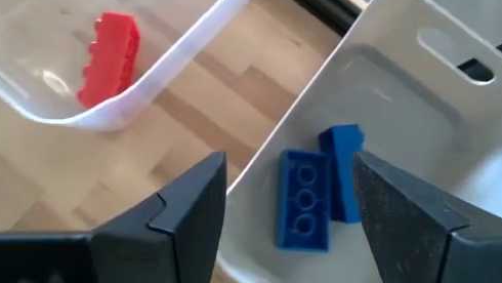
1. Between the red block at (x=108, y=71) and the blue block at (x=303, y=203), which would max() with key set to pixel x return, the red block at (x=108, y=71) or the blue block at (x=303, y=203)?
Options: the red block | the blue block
the blue block
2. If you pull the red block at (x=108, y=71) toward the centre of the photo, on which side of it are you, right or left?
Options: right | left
right
